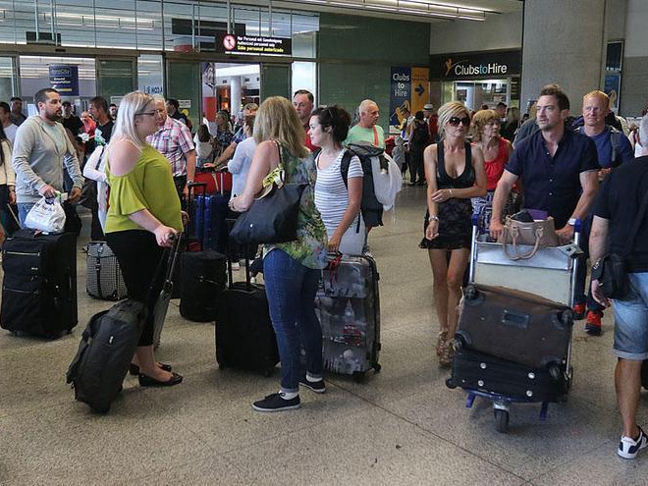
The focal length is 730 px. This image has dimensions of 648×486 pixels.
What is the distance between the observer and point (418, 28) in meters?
21.9

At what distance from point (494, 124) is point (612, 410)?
2.67 meters

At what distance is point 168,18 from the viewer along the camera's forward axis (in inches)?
663

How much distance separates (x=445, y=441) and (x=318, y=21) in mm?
17512

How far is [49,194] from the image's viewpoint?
5.38 m

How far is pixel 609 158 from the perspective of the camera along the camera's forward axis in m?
5.28

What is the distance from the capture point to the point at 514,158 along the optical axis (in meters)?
4.48

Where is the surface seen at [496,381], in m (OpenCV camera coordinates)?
(0.80, 0.65, 3.47)

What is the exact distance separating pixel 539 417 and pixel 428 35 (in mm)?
19906

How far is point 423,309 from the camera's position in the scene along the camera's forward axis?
19.0 ft

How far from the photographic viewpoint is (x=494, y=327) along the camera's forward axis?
3.44 meters

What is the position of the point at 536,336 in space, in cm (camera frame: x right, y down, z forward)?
(96, 42, 339)

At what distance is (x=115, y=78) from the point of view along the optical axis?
624 inches

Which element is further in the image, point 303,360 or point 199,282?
point 199,282

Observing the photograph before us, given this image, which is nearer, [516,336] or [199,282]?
[516,336]

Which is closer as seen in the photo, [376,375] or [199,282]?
[376,375]

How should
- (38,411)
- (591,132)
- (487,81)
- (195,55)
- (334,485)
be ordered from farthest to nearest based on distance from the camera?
(487,81)
(195,55)
(591,132)
(38,411)
(334,485)

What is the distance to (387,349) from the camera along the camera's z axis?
4.84 meters

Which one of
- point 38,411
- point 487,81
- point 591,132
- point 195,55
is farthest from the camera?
point 487,81

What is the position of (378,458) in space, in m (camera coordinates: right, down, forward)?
(0.24, 0.97, 3.32)

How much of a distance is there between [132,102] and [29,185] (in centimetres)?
255

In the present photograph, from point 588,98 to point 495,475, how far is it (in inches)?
122

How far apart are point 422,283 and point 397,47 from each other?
52.5 feet
